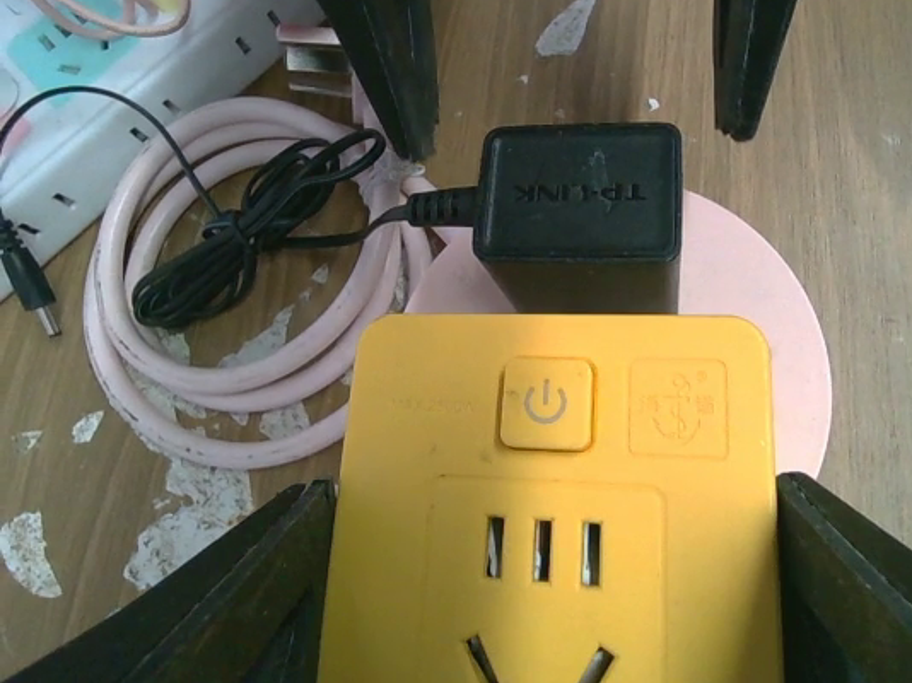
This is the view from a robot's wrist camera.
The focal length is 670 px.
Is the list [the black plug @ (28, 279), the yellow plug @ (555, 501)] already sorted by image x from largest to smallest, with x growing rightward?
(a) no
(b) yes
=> (a)
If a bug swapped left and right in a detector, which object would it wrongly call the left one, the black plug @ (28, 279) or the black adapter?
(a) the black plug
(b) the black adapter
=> (b)
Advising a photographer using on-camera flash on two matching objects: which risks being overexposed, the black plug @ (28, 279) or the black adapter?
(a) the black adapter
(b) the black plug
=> (a)
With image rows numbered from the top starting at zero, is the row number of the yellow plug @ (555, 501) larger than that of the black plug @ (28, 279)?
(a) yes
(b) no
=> (a)
